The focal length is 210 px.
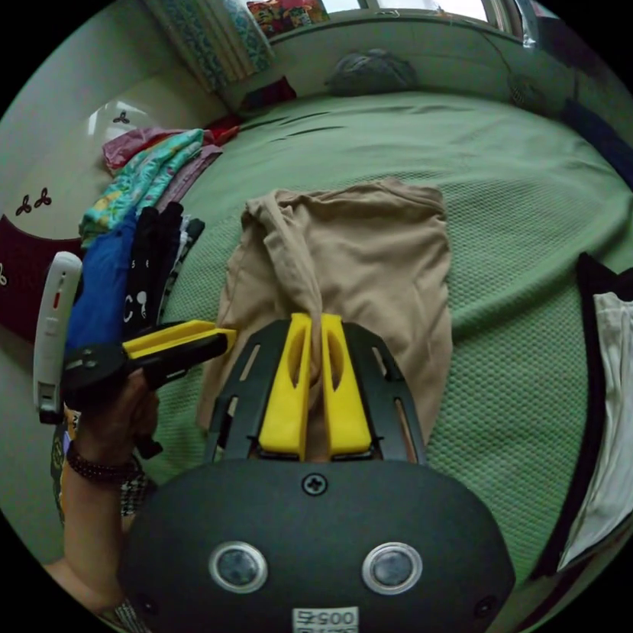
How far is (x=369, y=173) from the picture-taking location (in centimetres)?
31.9

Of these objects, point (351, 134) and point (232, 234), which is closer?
point (232, 234)

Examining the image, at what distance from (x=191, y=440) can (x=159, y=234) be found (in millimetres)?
325

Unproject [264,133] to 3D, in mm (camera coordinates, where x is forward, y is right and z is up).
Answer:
(655, -211, 726)

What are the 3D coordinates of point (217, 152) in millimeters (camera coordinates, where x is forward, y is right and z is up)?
(678, -412, 676)

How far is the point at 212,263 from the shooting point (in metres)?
0.325

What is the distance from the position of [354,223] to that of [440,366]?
18.9cm

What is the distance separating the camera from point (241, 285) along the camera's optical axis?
268mm

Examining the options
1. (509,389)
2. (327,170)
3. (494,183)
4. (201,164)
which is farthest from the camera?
(201,164)

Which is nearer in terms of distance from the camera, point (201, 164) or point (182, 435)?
point (182, 435)

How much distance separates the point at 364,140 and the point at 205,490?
1.944 ft

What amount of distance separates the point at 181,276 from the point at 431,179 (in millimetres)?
463

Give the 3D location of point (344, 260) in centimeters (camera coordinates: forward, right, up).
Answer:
(23.1, 3.1, 6.2)

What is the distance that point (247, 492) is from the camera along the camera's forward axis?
41 millimetres

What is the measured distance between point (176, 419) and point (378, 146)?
618 mm

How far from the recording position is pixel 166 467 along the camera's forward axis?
228 millimetres

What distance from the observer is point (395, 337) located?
7.23 inches

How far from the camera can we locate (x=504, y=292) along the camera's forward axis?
16.6cm

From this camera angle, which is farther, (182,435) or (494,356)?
(182,435)

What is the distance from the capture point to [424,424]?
0.152 metres

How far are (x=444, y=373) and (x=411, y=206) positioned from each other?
0.633 ft

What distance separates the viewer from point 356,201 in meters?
0.245

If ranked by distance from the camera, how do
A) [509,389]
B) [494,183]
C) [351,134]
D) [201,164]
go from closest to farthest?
[509,389], [494,183], [351,134], [201,164]
